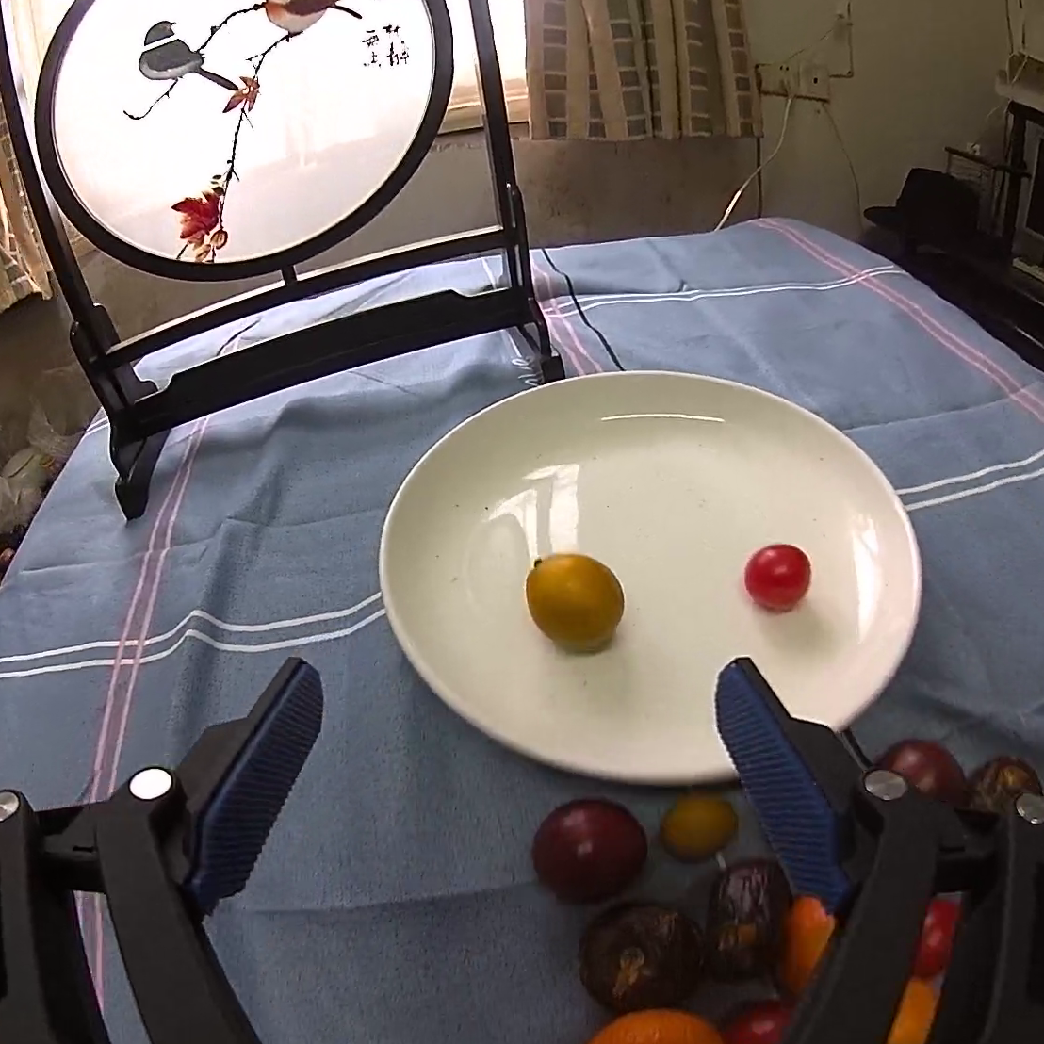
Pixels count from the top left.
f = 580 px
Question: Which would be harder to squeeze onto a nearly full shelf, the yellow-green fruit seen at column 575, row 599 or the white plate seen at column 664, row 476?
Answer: the white plate

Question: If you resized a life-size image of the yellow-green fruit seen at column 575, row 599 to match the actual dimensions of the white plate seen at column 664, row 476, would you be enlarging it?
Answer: yes

